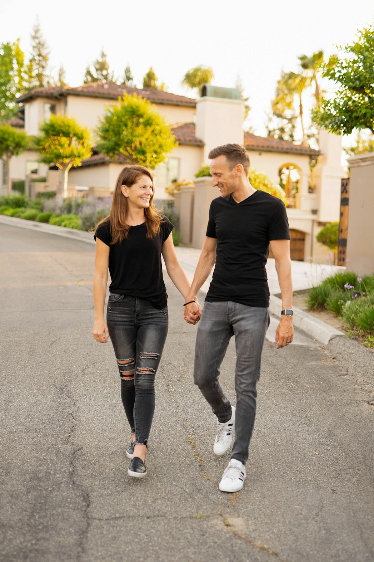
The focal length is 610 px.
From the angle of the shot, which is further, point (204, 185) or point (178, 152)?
point (178, 152)

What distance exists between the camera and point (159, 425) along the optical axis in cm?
491

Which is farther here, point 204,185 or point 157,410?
point 204,185

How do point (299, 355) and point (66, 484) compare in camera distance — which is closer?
point (66, 484)

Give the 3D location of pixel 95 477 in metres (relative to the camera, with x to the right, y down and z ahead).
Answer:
(-0.59, 1.26, 3.91)

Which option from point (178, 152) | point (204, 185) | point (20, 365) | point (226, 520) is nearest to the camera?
point (226, 520)

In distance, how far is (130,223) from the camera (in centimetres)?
416

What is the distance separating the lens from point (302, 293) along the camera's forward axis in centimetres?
1158

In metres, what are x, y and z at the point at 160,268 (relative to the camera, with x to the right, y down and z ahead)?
(-0.18, -0.09, 4.28)

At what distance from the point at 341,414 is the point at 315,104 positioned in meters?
7.79

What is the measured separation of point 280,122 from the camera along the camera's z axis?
7003 cm

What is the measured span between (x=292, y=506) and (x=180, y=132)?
33.1 metres

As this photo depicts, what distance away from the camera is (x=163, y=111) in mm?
40112

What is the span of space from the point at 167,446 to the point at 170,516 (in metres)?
1.06

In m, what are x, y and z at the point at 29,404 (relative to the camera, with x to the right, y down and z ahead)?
(-1.39, 1.08, 5.36)

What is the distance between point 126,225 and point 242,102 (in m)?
32.1

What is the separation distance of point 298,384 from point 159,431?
205 cm

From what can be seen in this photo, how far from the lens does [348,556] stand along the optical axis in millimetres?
3058

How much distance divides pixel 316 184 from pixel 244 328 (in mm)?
31475

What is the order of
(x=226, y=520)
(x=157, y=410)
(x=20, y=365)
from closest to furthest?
(x=226, y=520) < (x=157, y=410) < (x=20, y=365)

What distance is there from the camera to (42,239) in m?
19.9

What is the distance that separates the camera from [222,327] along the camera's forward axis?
4053 mm

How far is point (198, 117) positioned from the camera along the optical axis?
115ft
